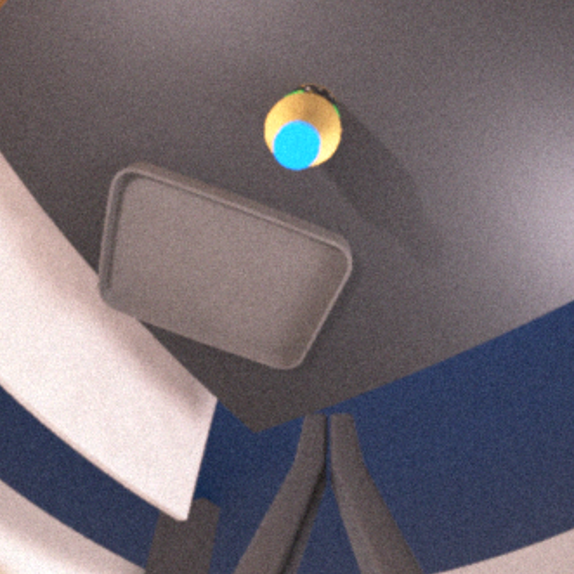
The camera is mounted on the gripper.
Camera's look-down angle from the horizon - 57°
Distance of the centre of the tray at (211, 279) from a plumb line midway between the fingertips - 20 centimetres
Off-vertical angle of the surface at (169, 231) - 90°
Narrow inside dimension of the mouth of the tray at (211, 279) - 20 centimetres
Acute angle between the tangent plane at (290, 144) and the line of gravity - 90°
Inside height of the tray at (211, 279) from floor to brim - 2 centimetres
